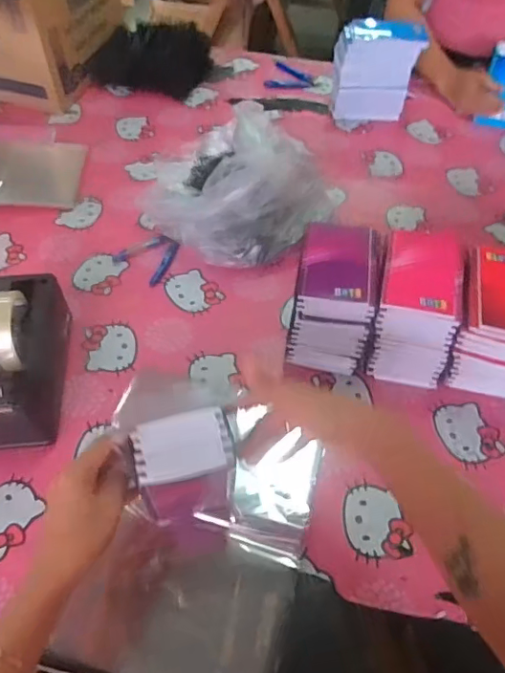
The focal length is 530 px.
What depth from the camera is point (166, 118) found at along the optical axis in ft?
3.603

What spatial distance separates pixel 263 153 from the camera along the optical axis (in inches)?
28.50

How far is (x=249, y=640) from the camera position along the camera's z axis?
529 millimetres

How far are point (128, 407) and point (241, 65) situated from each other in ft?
3.019

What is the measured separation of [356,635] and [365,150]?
0.848 m

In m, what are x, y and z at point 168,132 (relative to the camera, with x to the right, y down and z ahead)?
(-0.168, -0.409, 1.069)

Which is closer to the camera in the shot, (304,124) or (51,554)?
(51,554)

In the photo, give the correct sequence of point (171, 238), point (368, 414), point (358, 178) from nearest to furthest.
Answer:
point (368, 414) < point (171, 238) < point (358, 178)

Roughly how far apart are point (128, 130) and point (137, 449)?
787 mm

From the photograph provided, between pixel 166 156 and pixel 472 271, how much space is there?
0.558 metres

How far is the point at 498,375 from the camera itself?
660 mm

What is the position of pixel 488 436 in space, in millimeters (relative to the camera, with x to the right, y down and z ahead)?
(295, 125, 668)

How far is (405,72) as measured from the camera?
3.339ft

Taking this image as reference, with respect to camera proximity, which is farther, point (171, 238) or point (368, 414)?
point (171, 238)

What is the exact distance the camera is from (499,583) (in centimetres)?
37.3

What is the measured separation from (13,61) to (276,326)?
79.4cm

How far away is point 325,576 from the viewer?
56.2 cm

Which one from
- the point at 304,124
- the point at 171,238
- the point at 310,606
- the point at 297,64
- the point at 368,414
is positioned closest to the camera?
the point at 310,606

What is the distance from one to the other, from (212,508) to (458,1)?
1230 mm

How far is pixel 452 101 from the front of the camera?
3.710 feet

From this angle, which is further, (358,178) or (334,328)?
(358,178)

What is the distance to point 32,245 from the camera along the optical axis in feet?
2.842

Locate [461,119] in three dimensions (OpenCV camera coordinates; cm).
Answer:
(43.5, -45.3, 111.1)
